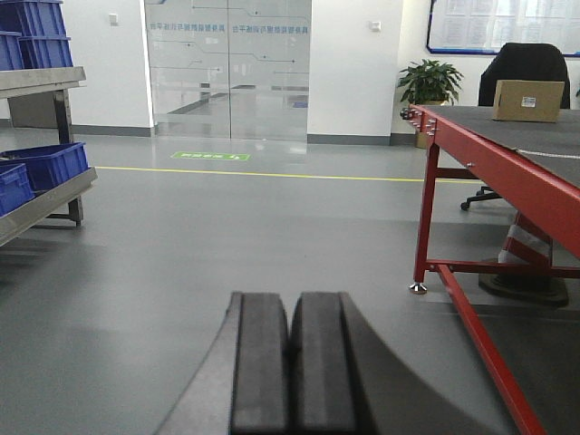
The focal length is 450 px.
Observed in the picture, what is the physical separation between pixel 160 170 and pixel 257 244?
177.9cm

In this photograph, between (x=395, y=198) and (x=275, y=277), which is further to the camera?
(x=395, y=198)

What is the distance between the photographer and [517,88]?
5.494ft

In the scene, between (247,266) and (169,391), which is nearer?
(169,391)

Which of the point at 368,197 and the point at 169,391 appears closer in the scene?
the point at 169,391

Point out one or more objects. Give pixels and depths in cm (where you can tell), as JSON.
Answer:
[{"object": "office chair", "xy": [526, 62], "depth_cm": 284.3}, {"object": "red-framed table", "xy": [507, 169], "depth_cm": 106.6}, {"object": "potted plant", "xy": [430, 82]}]

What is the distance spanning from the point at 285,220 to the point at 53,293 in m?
1.32

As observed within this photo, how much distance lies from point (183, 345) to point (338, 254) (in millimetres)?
985

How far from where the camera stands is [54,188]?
205.6 cm

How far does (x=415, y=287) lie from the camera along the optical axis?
195.3 cm

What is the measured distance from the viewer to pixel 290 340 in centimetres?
10.0

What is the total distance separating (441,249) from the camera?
2396mm

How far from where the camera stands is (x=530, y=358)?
5.018 feet

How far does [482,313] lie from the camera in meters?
1.79

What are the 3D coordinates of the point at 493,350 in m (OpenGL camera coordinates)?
(0.615, -0.443, -1.361)

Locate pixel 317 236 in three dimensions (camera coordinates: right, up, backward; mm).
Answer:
(154, -181, -2530)

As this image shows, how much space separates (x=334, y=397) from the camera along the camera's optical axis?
0.08 metres

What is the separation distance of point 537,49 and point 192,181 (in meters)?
2.58
